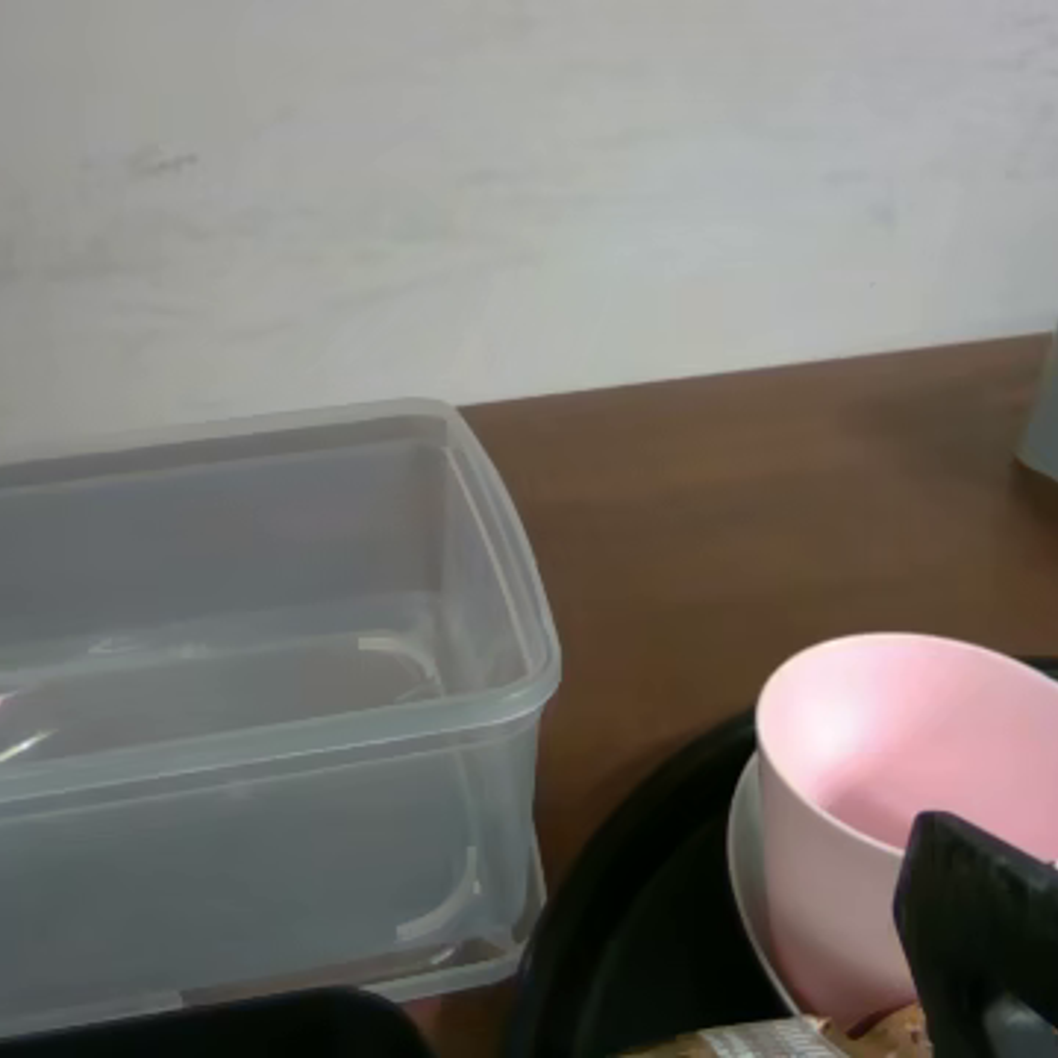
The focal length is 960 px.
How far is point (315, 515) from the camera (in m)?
0.390
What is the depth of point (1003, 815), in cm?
23.1
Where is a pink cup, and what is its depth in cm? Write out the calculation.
Location: (906, 721)
Endpoints: (768, 888), (1053, 686)
Size in the image = √((1053 - 768)² + (888 - 686)²) = 349 px
Actual size ≈ 8.4 cm
Depth = focal length × actual size / size in the image = 960 × 8.4 / 349 = 23.1 cm
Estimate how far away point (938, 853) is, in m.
0.089
